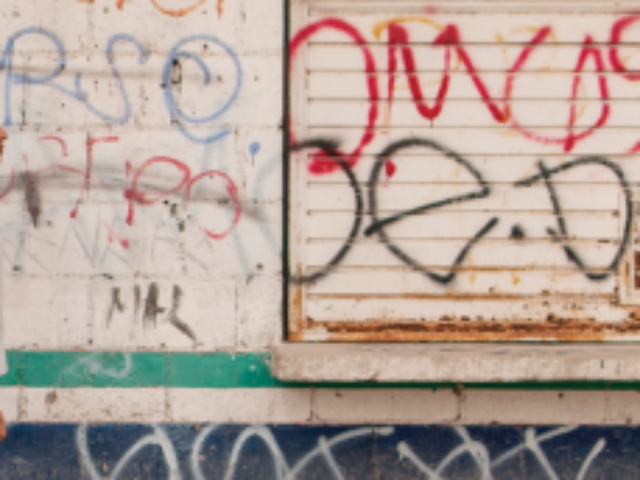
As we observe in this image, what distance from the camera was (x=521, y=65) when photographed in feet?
14.7

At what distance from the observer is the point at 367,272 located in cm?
446

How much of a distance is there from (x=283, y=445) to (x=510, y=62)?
151 cm

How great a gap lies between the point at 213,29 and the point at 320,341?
1118 mm

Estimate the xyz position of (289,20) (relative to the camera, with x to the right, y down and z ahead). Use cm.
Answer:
(-11, -75, 445)

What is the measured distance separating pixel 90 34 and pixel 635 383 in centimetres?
217

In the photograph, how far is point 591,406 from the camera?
4.39 m

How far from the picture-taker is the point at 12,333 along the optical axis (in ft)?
14.3

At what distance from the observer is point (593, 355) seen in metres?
4.25

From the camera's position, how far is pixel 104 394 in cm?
435

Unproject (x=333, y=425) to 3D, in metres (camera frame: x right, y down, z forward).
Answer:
(0.05, 0.63, 4.37)

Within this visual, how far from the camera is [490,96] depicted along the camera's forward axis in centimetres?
448

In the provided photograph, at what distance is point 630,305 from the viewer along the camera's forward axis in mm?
4487

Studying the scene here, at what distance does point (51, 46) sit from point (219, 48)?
0.56m

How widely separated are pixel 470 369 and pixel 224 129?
1143 mm

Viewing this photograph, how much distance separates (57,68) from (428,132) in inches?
50.2

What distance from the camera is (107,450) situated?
171 inches

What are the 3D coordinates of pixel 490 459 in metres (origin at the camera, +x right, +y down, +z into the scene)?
(0.57, 0.74, 4.38)
